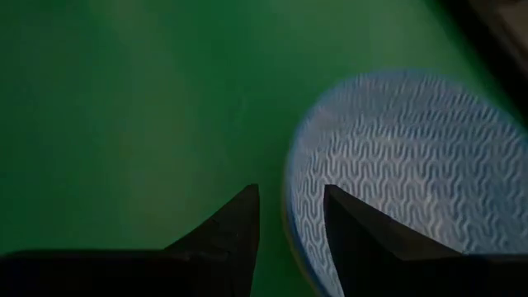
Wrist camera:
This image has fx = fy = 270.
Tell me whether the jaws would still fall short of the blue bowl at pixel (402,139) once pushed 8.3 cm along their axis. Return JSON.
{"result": false}
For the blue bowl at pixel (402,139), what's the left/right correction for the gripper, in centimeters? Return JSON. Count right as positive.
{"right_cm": 6.9}
